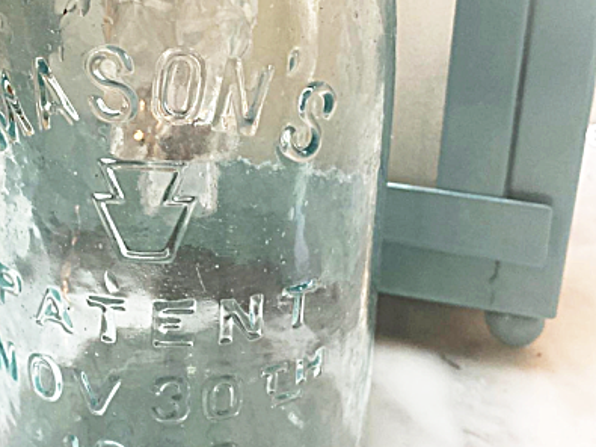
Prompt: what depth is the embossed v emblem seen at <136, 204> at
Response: 29.5 cm.

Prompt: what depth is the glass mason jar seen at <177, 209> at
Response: 29.6 cm.

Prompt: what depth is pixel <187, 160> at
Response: 29.2 cm.

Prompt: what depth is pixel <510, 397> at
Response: 36.1 cm.

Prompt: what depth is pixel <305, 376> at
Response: 31.2 cm.

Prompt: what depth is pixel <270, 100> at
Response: 29.3 cm.

